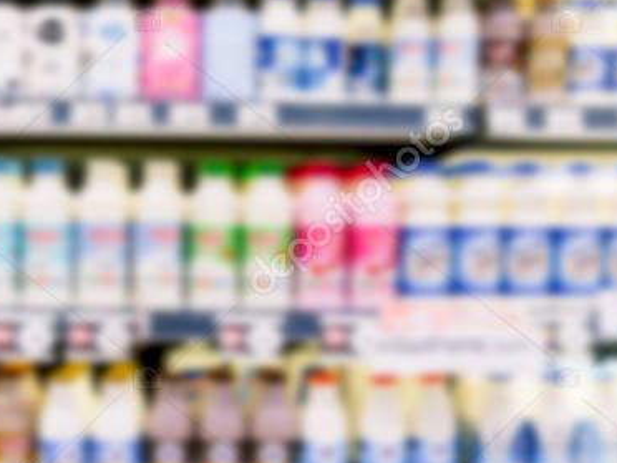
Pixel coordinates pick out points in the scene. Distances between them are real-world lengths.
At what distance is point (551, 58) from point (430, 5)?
2.09 feet

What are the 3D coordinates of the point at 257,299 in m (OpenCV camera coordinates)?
(-0.11, 0.15, 2.69)

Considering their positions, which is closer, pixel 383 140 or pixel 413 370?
pixel 413 370

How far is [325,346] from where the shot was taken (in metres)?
2.70

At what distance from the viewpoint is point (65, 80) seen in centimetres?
269

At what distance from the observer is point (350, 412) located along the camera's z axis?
9.48 ft

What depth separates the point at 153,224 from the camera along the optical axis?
268 cm

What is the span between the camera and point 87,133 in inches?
129

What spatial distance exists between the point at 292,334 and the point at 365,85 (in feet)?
1.88

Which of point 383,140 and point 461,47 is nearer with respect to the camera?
point 461,47

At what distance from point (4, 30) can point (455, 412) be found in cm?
131

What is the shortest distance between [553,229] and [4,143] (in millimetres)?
1523

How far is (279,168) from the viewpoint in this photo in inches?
110

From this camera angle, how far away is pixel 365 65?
2768 mm

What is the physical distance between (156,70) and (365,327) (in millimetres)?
715

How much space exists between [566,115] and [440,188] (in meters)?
0.31

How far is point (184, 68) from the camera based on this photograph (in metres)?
2.71

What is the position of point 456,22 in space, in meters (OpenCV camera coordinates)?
(0.32, -0.45, 2.76)

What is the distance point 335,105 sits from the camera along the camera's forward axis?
8.82 ft

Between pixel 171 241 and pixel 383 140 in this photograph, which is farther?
pixel 383 140

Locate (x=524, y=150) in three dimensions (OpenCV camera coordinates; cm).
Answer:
(60, -22, 348)
